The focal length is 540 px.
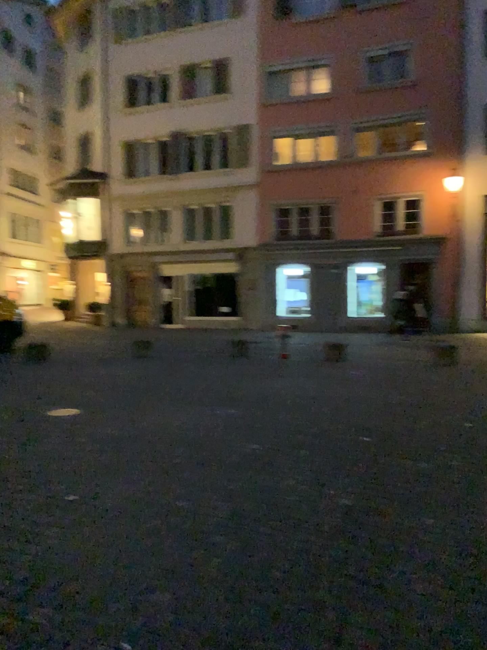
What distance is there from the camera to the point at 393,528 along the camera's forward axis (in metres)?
2.92

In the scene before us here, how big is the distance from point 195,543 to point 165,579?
349 millimetres

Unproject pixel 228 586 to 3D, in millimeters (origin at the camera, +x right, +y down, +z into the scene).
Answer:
(-63, 1194, 2391)

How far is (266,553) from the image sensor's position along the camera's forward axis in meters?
2.68

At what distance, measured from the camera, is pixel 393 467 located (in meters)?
3.86

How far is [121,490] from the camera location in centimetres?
353

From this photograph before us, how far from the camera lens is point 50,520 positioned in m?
3.09

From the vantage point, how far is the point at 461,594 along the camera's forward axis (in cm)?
227

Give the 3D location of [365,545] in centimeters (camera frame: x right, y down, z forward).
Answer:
(63, 116, 274)

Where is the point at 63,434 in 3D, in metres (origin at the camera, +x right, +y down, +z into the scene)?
(-1.61, 1.05, 4.84)

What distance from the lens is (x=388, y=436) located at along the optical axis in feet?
15.0

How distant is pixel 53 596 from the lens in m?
2.33

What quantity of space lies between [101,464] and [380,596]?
2.40m

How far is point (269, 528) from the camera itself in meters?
2.96
